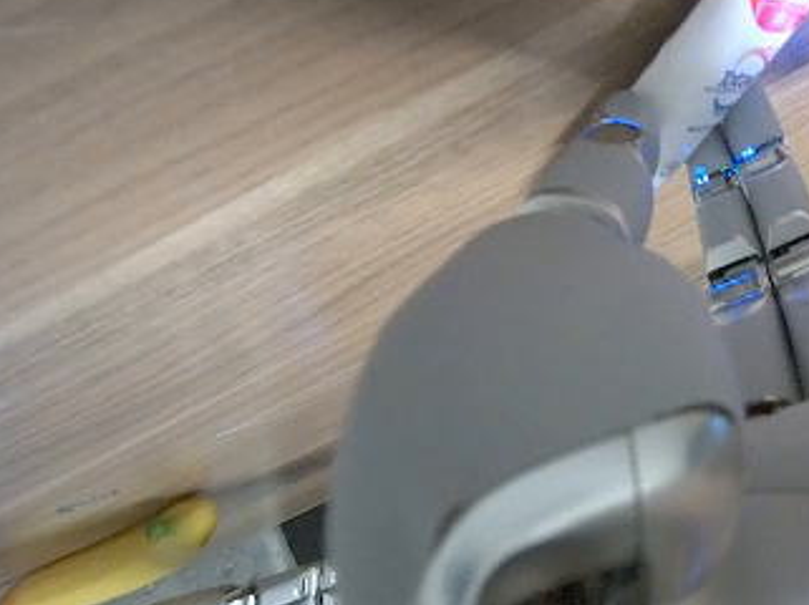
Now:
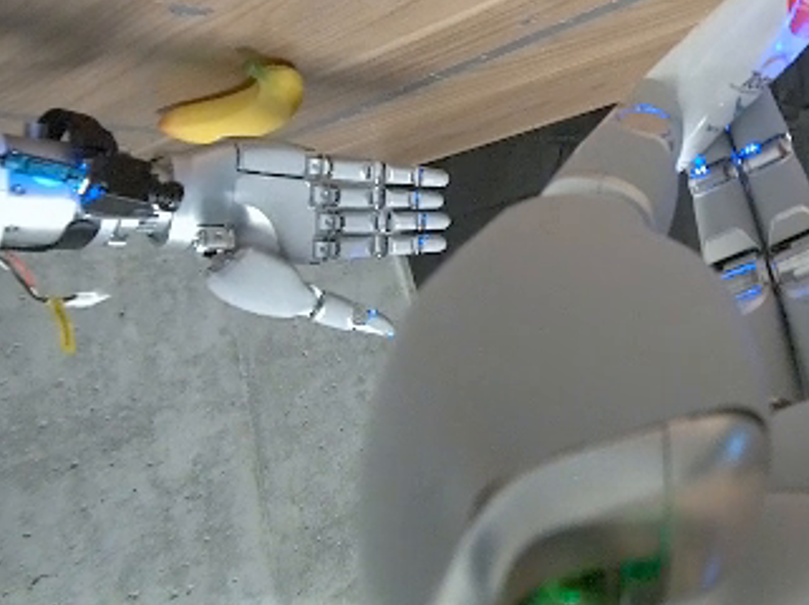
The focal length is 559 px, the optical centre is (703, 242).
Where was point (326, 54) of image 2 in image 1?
[251, 469]
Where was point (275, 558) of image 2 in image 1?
out of view
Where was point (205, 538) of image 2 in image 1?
out of view
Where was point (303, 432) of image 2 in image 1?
out of view
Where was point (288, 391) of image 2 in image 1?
out of view
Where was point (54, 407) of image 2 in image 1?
out of view
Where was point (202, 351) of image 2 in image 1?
out of view
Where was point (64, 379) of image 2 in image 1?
out of view
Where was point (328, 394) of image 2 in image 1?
out of view
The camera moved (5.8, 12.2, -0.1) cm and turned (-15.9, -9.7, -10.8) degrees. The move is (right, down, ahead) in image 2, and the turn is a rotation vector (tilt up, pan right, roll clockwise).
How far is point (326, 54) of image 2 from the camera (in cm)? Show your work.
In image 1: (251, 469)
Lens distortion: small, but non-square pixels can throw off triangulation
Depth by eye: about 48.8 cm
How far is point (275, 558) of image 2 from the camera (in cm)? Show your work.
In image 1: out of view, so can't triangulate
Depth by eye: about 82.4 cm
